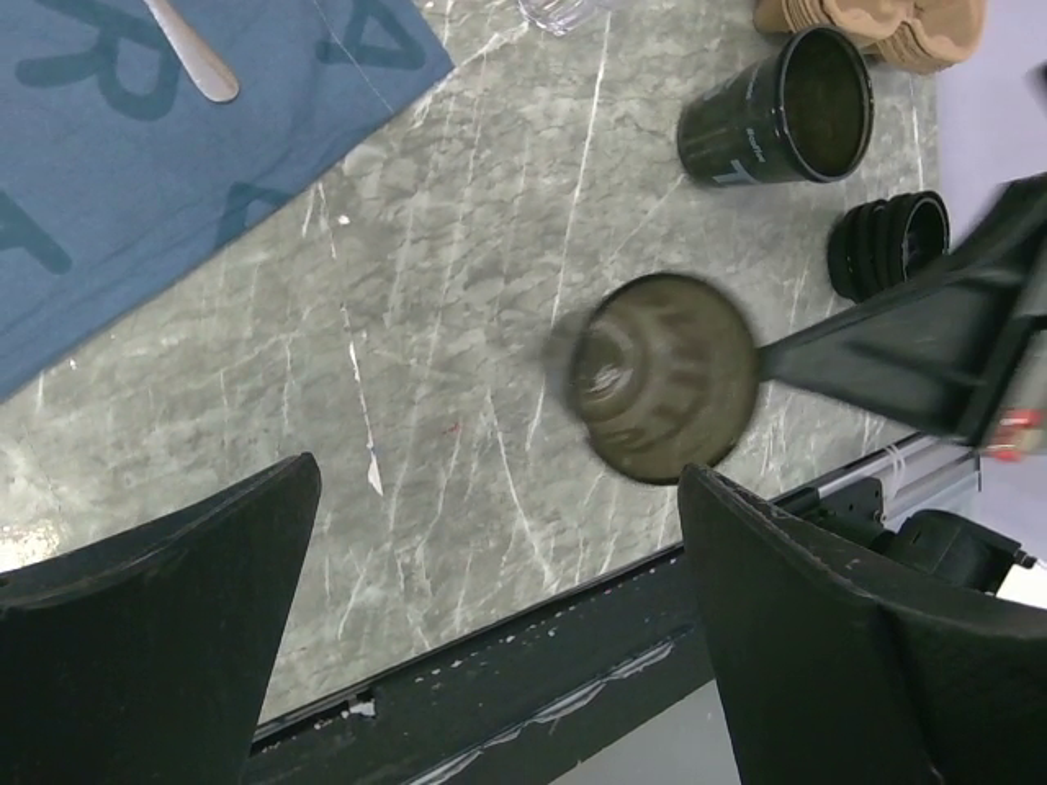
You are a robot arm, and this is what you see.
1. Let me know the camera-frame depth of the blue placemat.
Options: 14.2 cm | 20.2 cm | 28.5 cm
28.5 cm
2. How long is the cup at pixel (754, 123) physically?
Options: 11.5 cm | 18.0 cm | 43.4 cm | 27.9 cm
11.5 cm
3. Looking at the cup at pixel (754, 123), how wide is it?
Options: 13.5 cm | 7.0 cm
7.0 cm
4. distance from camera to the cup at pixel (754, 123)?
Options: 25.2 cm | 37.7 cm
37.7 cm
